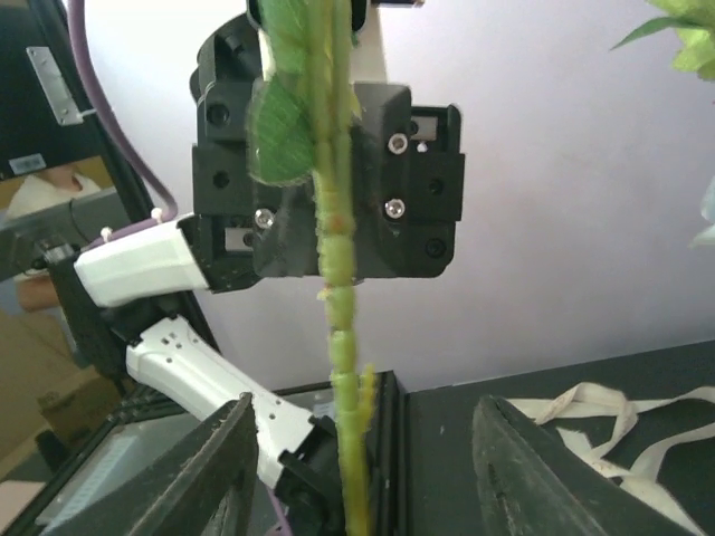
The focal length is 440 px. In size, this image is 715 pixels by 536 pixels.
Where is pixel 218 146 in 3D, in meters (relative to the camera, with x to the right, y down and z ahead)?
(-0.051, -0.047, 0.166)

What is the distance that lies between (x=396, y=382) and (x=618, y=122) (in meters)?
0.491

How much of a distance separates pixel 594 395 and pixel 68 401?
97.90 inches

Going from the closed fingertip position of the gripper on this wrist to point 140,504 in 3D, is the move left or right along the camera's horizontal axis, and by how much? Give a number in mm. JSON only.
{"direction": "left", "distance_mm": 30}

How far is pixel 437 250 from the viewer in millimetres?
168

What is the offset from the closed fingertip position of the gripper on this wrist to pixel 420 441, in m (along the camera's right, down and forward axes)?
(0.086, 0.193, 0.477)

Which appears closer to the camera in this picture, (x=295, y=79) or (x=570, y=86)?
(x=295, y=79)

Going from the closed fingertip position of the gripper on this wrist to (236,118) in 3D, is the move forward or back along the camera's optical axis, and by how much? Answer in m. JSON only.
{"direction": "forward", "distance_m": 0.062}

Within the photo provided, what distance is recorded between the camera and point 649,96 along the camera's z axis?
54.4cm

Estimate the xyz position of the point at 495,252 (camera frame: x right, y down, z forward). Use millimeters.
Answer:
(209, -24, 641)

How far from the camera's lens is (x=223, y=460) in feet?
0.256

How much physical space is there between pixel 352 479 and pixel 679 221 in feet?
2.232

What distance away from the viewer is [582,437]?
19.70 inches

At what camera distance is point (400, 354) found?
0.724m

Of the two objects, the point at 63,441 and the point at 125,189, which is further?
the point at 63,441

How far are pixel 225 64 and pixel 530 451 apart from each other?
0.223 metres

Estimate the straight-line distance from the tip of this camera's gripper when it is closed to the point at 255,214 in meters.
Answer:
0.081

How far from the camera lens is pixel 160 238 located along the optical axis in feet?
1.097

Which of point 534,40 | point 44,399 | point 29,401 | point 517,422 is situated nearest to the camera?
point 517,422

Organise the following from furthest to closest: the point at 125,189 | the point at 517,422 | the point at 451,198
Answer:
1. the point at 125,189
2. the point at 451,198
3. the point at 517,422

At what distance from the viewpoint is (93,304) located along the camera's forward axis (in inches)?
16.10

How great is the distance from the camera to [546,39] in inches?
20.97

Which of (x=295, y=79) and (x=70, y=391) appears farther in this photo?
(x=70, y=391)

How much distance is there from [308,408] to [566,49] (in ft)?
2.038

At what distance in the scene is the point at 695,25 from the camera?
10.25 inches

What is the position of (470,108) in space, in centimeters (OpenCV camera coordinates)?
(15.5, -21.1, 57.2)

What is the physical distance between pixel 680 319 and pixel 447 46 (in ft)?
1.725
